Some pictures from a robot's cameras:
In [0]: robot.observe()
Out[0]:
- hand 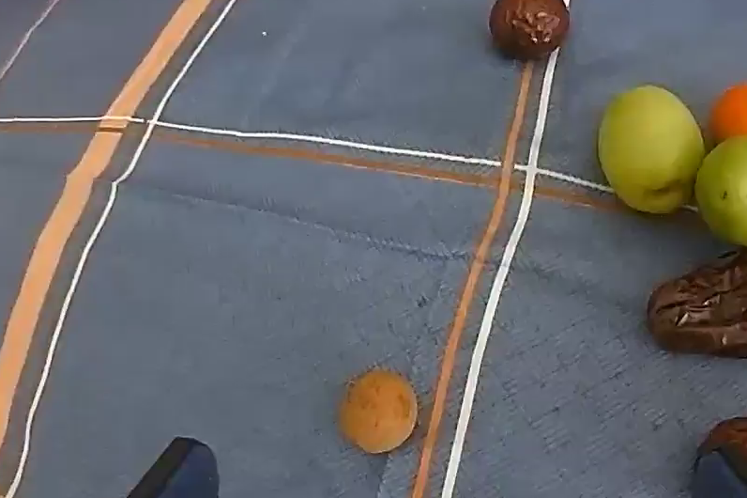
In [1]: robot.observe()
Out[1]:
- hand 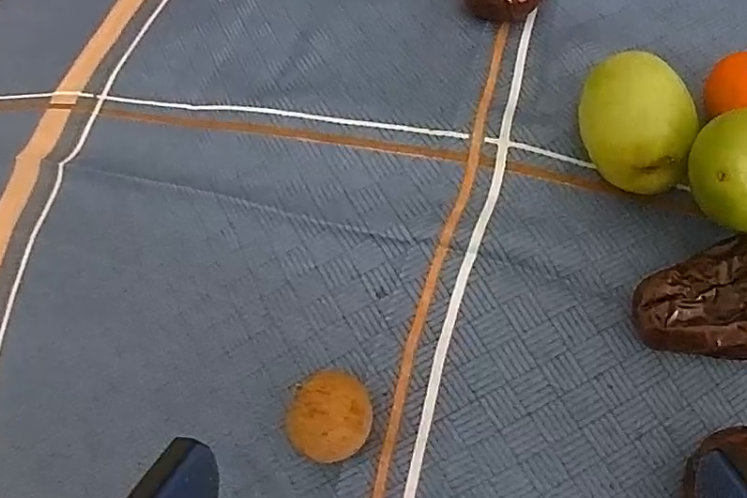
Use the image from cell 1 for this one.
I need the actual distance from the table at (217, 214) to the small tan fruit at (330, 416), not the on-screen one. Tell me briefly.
About 0.094m apart.

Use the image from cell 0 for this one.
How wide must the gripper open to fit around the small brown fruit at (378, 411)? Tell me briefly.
Roughly 0.025m.

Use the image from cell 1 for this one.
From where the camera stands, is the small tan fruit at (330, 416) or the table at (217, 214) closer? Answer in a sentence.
It looks like the small tan fruit is nearer.

